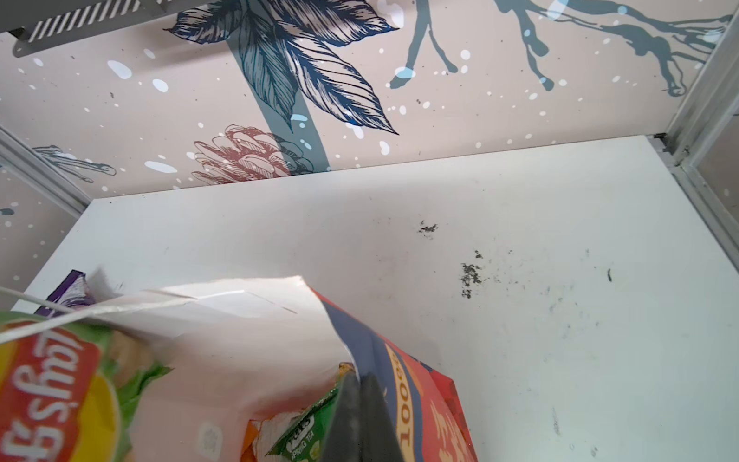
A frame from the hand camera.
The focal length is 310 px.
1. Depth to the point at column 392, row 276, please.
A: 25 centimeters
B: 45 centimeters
B
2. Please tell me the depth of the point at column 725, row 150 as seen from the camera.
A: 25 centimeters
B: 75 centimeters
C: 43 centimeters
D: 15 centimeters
C
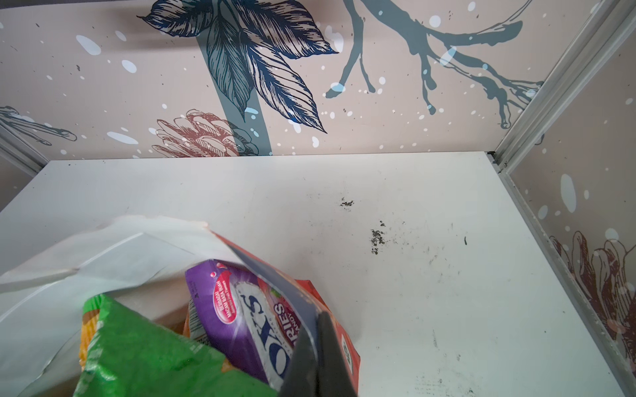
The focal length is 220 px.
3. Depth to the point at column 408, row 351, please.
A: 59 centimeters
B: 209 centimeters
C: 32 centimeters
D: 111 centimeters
C
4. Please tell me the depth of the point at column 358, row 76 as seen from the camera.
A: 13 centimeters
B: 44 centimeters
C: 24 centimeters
B
